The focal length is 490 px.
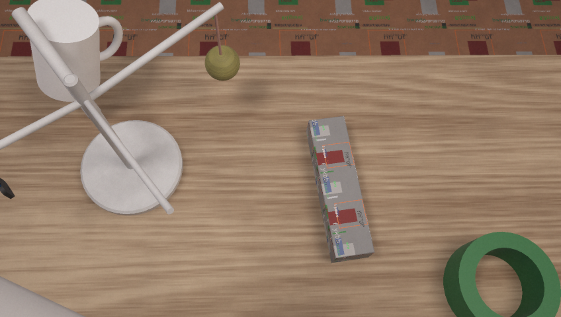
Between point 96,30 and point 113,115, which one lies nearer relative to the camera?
point 96,30

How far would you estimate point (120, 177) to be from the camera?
1.940 ft

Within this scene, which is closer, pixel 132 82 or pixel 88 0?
pixel 132 82

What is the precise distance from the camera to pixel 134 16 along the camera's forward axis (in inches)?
71.21

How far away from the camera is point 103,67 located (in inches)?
25.97

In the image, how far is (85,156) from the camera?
59.9 centimetres

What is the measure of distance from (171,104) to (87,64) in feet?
0.447

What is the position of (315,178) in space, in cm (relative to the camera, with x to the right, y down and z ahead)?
(4.4, 2.5, 60.9)

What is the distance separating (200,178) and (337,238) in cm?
18.6

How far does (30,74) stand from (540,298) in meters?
0.682

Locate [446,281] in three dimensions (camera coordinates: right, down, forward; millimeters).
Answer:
(193, 142, 566)

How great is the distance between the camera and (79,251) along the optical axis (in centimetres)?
57.2

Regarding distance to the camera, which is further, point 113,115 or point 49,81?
point 113,115

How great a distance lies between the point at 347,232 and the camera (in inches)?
21.91

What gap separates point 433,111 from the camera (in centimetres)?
65.7

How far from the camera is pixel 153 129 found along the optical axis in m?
0.616

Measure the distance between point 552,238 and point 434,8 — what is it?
57.77 inches

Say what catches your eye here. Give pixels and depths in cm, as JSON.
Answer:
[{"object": "box", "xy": [339, 190], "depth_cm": 57.4}, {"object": "ball", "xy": [222, 63], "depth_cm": 53.5}, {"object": "mug", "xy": [71, 43], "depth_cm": 49.0}]
